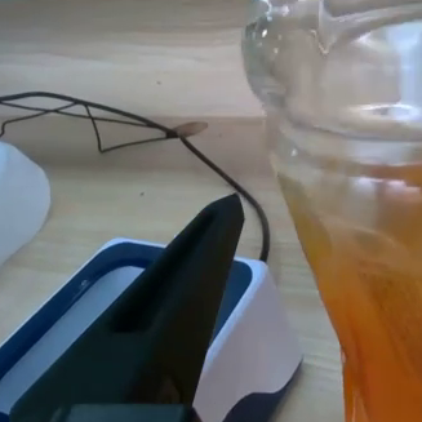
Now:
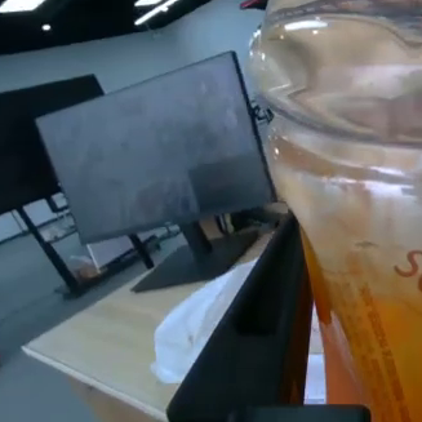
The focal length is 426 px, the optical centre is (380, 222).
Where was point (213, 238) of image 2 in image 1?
out of view
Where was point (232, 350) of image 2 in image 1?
on the gripper
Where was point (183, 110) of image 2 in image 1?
out of view
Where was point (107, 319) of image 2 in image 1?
out of view
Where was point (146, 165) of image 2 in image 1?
out of view
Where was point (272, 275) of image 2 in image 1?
on the gripper
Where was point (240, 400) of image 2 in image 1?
on the gripper
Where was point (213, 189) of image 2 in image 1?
out of view
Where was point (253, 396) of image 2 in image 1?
on the gripper
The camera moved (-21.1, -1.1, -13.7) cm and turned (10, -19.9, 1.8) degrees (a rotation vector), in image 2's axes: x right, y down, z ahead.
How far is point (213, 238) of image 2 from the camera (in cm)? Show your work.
Same point in image 1: out of view, so can't triangulate
Estimated depth ≈ 98.4 cm
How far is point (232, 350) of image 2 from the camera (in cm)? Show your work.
Same point in image 1: it moves with the camera, so can't triangulate
Estimated depth ≈ 7.6 cm
